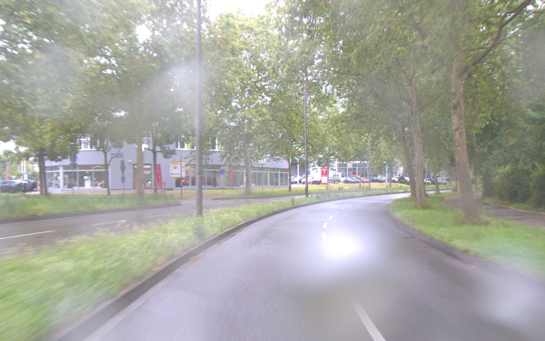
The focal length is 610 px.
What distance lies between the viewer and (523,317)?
7639mm

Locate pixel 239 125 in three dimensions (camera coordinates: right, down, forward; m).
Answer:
(-3.91, -5.06, 71.06)

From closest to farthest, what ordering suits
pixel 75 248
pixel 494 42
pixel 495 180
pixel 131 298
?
pixel 131 298
pixel 75 248
pixel 494 42
pixel 495 180

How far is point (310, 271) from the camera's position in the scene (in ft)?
36.6

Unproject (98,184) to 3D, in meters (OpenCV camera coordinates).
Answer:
(-21.98, 1.65, 76.73)

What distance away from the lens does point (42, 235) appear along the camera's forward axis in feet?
58.9

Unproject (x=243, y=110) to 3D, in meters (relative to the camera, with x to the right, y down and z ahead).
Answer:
(-2.81, -5.61, 59.68)

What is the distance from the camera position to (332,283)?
393 inches

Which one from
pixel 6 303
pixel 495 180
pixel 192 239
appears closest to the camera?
pixel 6 303

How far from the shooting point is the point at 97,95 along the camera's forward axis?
3595cm

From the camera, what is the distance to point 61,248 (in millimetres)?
10199

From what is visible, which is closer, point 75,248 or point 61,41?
point 75,248

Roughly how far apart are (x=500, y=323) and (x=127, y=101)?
1290 inches

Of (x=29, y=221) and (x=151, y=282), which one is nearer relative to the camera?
(x=151, y=282)

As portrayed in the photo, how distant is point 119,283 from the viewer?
26.7 ft

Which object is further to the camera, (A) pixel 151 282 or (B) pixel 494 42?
(B) pixel 494 42

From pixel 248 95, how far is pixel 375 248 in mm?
46618

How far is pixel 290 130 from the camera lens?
71350mm

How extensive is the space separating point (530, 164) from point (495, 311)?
1319 inches

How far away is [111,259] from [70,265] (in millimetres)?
1147

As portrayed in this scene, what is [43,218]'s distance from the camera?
964 inches

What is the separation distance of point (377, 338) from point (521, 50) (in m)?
19.8

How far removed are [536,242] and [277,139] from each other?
56.6 metres
